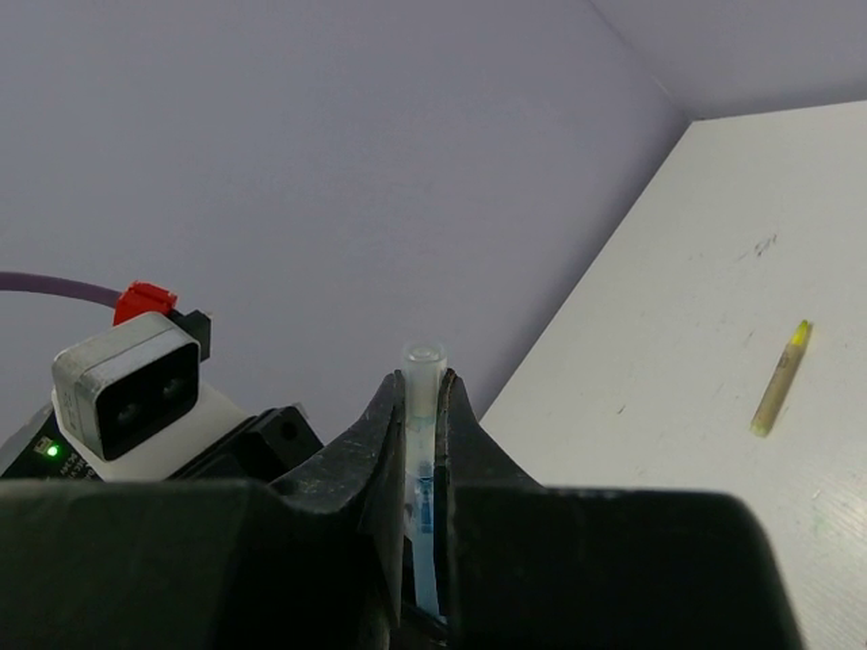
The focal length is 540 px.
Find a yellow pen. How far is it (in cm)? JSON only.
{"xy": [775, 393], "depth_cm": 42.6}
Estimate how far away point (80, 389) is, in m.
0.176
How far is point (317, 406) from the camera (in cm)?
72.8
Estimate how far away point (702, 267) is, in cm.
58.2
